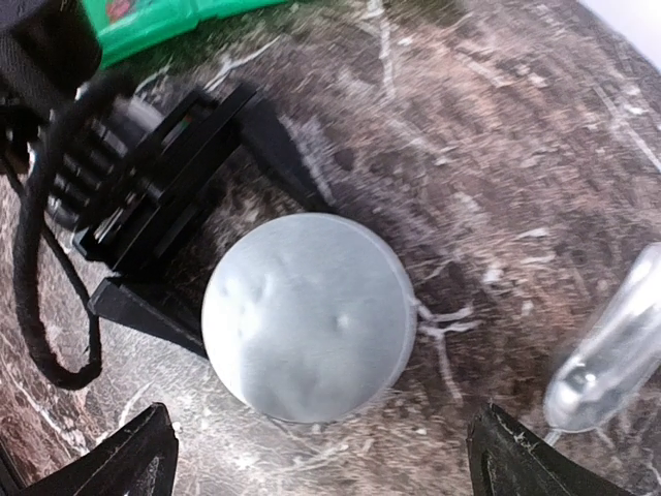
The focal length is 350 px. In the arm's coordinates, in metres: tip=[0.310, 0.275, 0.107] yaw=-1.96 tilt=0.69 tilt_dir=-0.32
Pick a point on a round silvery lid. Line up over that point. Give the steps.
Round silvery lid: at (308, 310)
Where the gripper would land: (326, 409)
Gap right in the picture ≈ -0.006 m
Gap up in the picture ≈ 0.036 m
Picture right, in the arm's axes = (cos(yaw), sin(yaw)) = (cos(-1.96), sin(-1.96)) = (-0.379, -0.925)
Picture up, in the arm's axes = (-sin(yaw), cos(yaw)) = (0.925, -0.379)
Move = gap right × picture right + gap up × picture up = -0.006 × (-0.379, -0.925) + 0.036 × (0.925, -0.379) = (0.036, -0.008) m
Target = tip + move = (0.310, 0.275) + (0.036, -0.008) = (0.346, 0.267) m
Length of the move = √(0.036² + (-0.008)²) = 0.037 m
Lined up already (within 0.02 m)? 0.037 ≥ 0.02, so no
